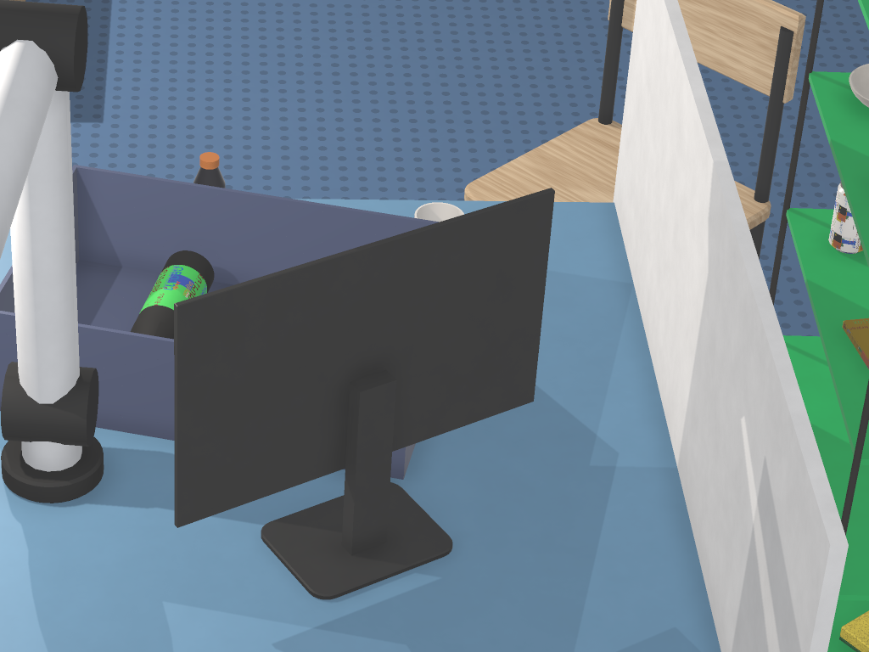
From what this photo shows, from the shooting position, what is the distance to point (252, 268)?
3833 mm

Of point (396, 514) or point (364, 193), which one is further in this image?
point (364, 193)

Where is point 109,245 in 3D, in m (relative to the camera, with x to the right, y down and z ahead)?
(-0.498, -0.123, 3.861)

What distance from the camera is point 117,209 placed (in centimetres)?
382.0

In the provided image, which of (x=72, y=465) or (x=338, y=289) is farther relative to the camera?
(x=72, y=465)

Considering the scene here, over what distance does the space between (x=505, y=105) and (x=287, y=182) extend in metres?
0.620

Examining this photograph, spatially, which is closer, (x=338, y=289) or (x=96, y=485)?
(x=338, y=289)

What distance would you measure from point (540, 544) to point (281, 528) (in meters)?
0.349

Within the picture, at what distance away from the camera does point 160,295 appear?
3.692 metres

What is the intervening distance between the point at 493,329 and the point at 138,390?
0.531 metres

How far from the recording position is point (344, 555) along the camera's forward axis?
334.1cm

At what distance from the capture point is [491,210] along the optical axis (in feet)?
10.463

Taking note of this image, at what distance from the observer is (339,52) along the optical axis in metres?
6.022

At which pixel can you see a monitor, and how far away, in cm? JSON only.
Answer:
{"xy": [356, 383], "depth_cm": 320.2}

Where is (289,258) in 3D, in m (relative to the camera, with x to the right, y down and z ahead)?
(-0.218, -0.102, 3.809)

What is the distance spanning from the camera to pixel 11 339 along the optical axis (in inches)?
137.51

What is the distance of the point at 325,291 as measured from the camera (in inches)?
121.97

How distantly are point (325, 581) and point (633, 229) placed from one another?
91.9 centimetres
